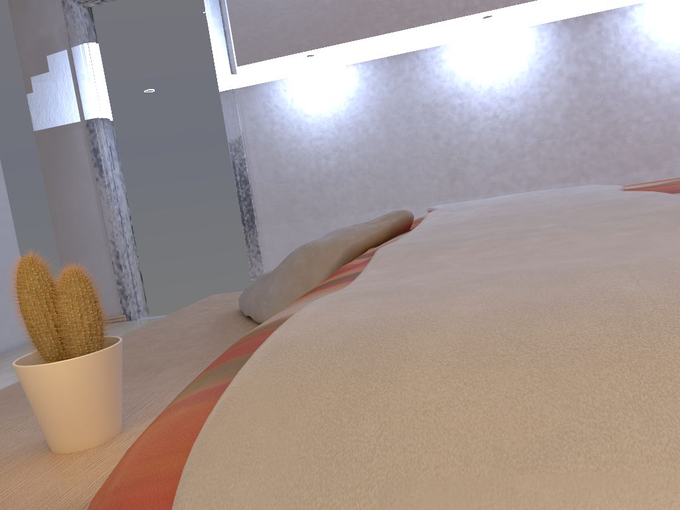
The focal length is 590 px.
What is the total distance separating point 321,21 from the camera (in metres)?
3.08

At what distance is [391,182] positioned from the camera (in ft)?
10.9

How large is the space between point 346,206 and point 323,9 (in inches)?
41.8

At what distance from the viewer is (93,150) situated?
3731 mm

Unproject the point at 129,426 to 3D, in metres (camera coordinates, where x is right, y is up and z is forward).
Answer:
(-0.31, -0.25, 0.87)

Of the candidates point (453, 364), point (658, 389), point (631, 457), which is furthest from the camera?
point (453, 364)

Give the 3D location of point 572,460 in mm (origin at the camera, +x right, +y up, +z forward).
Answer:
(111, -98, 280)

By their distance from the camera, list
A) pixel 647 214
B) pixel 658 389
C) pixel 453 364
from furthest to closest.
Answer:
pixel 647 214
pixel 453 364
pixel 658 389

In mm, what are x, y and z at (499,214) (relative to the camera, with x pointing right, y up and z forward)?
(322, 81, 1188)

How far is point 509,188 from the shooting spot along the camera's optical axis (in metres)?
3.18

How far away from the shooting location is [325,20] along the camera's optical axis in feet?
10.1

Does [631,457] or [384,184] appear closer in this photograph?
[631,457]

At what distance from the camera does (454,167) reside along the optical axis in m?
3.23

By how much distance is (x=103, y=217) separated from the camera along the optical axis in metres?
3.79

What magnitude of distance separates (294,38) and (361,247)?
2077mm

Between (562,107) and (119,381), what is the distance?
9.28 ft

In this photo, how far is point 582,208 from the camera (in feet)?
3.40

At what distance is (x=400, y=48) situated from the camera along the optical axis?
3.22 m

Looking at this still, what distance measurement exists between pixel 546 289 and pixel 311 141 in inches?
121

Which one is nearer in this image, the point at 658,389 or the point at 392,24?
the point at 658,389

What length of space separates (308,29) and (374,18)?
353 millimetres

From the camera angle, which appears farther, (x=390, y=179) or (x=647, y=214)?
(x=390, y=179)

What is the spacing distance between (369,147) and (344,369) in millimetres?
3047
